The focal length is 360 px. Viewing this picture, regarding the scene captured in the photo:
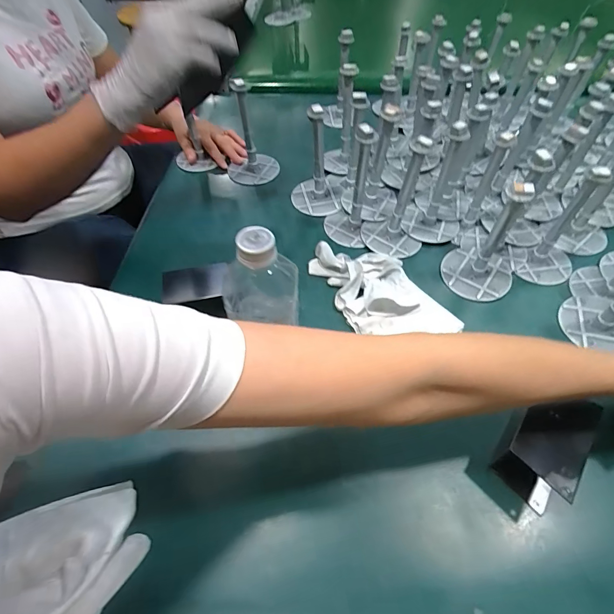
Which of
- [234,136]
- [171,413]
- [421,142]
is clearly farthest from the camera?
[234,136]

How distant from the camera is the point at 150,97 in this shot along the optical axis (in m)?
0.431

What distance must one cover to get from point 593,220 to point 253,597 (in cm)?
68.9

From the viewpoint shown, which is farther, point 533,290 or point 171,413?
point 533,290

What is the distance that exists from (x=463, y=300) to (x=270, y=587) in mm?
396

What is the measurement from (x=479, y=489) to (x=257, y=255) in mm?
311

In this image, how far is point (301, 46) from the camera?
49.86 inches

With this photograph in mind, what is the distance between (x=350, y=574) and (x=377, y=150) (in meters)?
0.517

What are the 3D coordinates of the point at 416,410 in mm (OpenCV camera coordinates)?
(76, 71, 249)

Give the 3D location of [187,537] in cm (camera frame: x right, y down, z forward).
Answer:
(-10.9, 21.0, 32.7)

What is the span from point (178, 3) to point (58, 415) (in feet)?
1.554

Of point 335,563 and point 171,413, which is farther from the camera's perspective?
point 335,563

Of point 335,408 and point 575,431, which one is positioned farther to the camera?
point 575,431

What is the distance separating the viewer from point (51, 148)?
47.1 cm

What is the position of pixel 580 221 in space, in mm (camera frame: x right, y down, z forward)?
(420, -131, 554)

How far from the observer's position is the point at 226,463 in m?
0.363

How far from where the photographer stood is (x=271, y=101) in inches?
35.50

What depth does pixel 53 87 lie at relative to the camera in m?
0.575

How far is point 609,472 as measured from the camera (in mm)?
358

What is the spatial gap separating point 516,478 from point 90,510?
0.402 meters

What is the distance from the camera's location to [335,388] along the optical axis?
21.3 cm

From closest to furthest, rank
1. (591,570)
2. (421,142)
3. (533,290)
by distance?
1. (591,570)
2. (421,142)
3. (533,290)

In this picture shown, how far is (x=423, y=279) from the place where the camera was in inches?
20.06
